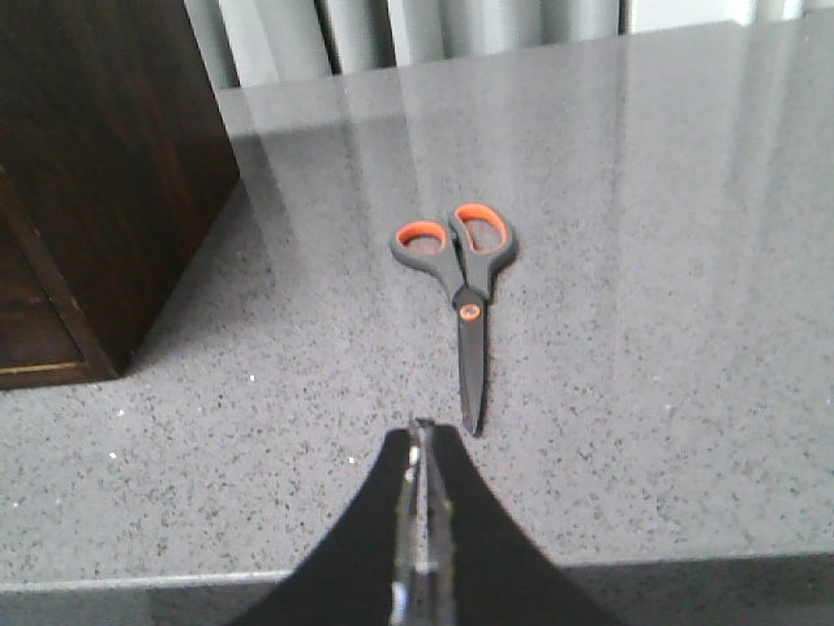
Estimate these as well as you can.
Q: Point to the scissors, then give the depth in cm. Not visible? Then just say 'skip'.
A: (x=463, y=279), 37 cm
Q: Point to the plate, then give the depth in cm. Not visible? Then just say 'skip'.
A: skip
